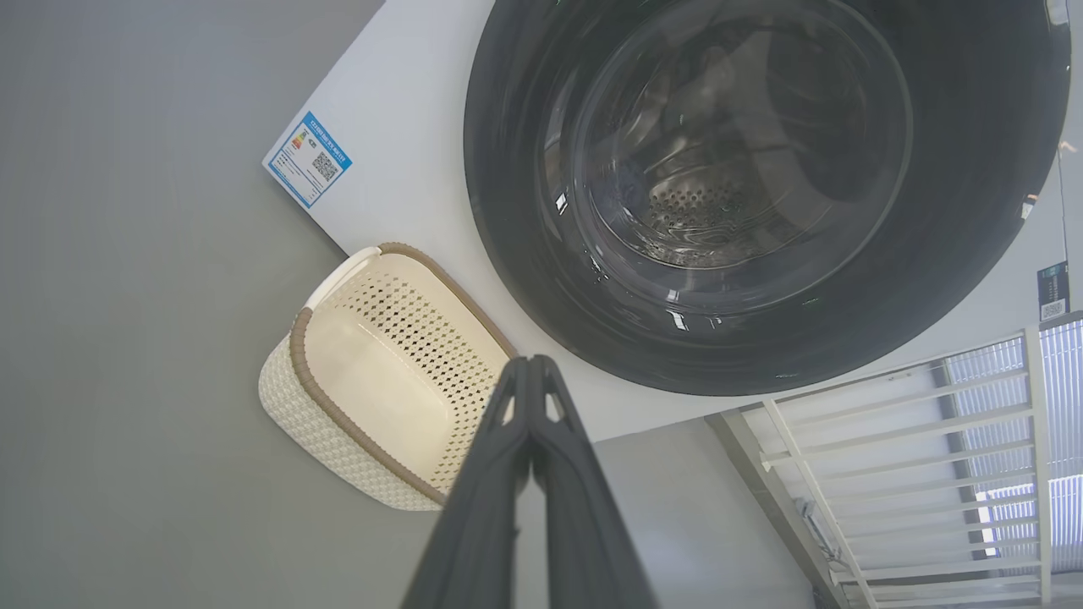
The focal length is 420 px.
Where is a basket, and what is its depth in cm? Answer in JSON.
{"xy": [385, 364], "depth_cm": 55.5}
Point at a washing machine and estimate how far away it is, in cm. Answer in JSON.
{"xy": [728, 189], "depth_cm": 40.8}
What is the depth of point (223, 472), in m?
0.37
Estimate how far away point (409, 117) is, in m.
0.42
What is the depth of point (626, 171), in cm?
42.3
